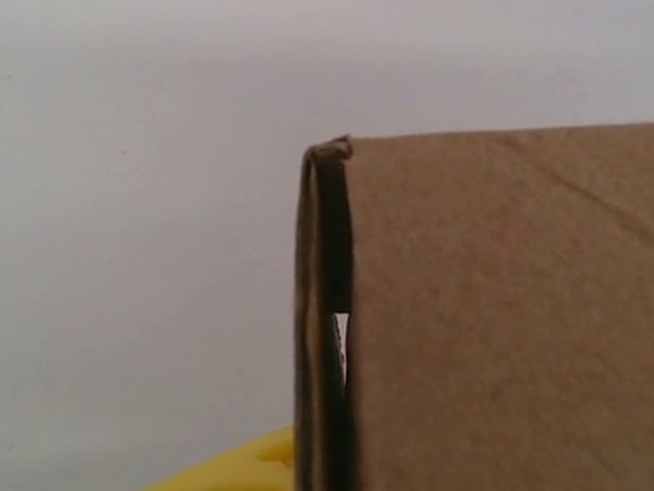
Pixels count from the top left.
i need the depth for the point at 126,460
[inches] 7.7
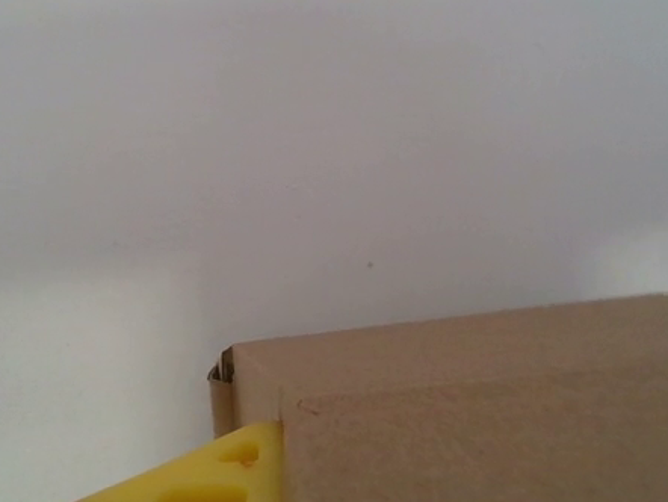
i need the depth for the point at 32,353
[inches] 7.8
